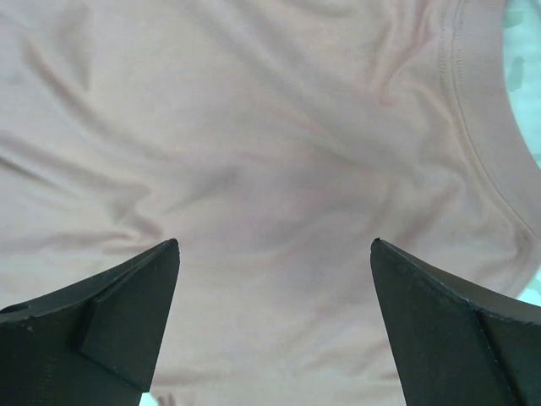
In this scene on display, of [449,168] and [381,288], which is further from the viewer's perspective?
[449,168]

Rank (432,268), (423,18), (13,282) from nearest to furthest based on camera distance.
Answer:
(432,268) < (423,18) < (13,282)

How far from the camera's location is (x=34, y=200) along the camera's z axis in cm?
24.9

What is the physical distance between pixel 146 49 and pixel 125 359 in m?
0.186

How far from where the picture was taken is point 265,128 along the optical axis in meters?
0.208

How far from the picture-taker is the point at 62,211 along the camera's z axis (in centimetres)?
24.7

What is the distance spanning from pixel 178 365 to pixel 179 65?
8.84 inches

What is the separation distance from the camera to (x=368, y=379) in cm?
24.2

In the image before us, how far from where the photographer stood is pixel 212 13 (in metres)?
0.196

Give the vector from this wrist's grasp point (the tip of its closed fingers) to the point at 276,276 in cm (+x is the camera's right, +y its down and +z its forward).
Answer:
(0.1, 3.0, 8.4)

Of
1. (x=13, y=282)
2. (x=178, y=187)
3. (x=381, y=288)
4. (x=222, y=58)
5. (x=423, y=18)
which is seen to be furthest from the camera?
(x=13, y=282)

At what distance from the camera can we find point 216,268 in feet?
0.783

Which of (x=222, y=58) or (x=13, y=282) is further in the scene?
(x=13, y=282)

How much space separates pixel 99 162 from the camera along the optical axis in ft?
0.764

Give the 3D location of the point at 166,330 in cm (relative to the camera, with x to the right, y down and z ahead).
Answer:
(-8.7, 9.5, 25.8)

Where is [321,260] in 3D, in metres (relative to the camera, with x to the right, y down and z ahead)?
(0.030, 0.036, 0.225)

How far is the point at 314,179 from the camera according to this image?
0.212 m

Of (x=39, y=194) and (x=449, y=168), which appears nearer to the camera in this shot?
(x=449, y=168)

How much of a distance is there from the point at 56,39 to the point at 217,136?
12.5 centimetres

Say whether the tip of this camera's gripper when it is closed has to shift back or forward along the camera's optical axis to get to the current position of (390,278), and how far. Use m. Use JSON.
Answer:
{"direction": "back", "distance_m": 0.024}

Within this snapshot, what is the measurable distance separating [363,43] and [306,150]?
0.068 meters

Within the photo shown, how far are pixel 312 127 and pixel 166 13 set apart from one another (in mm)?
113

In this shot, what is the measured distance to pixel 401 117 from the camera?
7.63 inches

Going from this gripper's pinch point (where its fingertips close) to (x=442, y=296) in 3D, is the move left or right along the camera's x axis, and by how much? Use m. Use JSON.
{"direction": "right", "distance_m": 0.044}

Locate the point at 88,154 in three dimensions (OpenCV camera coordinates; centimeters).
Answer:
(-13.3, -3.8, 23.2)

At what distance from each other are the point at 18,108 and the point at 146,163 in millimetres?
102

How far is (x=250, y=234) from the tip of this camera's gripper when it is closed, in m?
0.080
